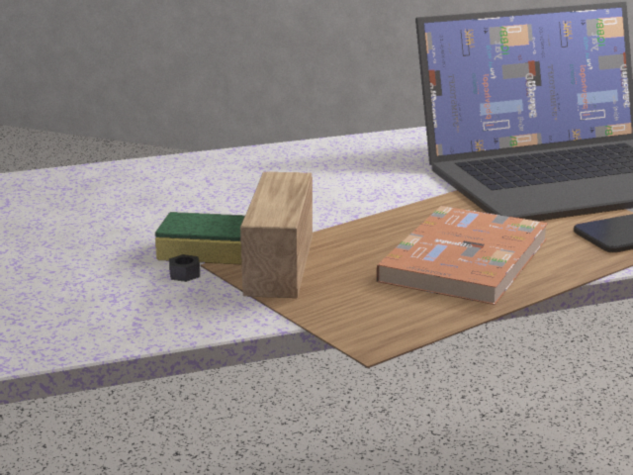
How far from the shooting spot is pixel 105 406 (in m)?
2.51

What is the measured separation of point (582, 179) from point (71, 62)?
10.118ft

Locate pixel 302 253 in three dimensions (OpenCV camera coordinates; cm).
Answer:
(-1.5, 1.7, 121.9)

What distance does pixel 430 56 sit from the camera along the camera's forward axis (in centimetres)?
153.5

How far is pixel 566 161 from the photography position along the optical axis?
1542 millimetres

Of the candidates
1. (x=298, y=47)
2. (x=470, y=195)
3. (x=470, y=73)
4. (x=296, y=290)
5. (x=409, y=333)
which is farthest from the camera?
(x=298, y=47)

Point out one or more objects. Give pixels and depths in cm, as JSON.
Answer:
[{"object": "laptop", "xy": [531, 108], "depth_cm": 158.3}, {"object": "block", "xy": [277, 235], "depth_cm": 115.9}]

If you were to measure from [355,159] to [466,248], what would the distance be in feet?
1.28

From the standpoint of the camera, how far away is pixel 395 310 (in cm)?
115.8

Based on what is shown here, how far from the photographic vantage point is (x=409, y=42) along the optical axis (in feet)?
12.06

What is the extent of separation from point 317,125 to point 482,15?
237.4cm

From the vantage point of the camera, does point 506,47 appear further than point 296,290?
Yes

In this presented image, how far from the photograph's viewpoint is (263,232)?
3.802 ft

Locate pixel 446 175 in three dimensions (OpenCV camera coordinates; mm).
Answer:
(170, -81, 1502)

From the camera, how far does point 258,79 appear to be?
3948 millimetres

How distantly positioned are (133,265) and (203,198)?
219 mm

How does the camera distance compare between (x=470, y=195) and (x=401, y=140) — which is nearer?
(x=470, y=195)

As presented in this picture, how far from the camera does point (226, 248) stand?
1.26 metres
